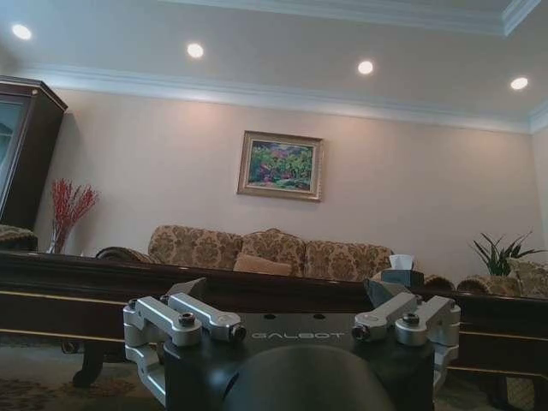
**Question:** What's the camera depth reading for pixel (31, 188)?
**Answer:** That's 9.5 feet.

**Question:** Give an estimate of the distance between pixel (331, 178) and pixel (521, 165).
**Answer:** Looks like 6.5 feet.

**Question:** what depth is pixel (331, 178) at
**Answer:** Roughly 10.6 feet from the viewpoint.

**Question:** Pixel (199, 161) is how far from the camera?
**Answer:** Roughly 10.6 feet.

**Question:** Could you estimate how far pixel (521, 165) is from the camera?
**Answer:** It's 11.1 feet away.

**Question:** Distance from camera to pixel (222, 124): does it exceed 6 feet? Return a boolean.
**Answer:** true

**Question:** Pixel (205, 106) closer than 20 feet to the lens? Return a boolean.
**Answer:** true

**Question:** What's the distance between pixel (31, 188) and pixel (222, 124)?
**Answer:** I get 5.9 feet.

